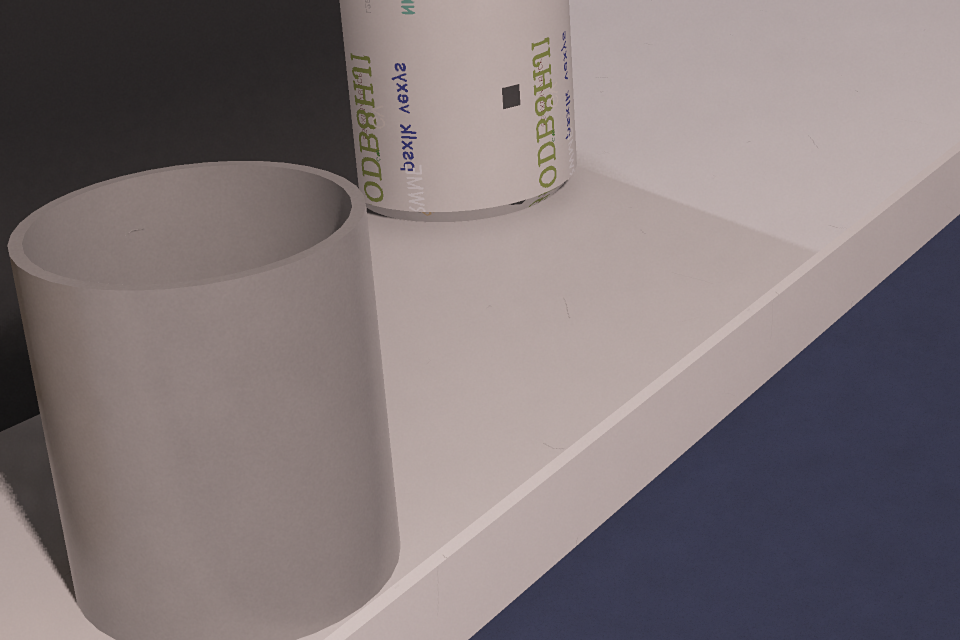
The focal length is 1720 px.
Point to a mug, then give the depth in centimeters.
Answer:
(212, 398), 34.5 centimeters

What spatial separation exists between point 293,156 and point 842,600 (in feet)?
3.871

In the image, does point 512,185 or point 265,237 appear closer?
point 265,237

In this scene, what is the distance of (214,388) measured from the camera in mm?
344

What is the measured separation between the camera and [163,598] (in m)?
0.365

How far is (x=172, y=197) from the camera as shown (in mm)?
403

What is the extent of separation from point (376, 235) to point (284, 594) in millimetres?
240

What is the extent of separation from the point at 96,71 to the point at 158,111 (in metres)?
0.025

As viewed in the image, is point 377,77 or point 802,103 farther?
point 802,103

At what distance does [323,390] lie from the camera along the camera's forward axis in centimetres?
35.8

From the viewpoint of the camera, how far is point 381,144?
58.7 centimetres

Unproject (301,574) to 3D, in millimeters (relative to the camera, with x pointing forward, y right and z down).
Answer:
(368, -38, 54)

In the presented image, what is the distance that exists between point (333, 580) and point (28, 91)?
0.167 metres

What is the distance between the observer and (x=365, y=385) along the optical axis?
371 millimetres

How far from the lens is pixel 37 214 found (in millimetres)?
379

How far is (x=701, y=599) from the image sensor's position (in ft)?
5.301

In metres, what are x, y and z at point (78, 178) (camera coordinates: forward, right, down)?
(0.474, -0.110, -0.039)
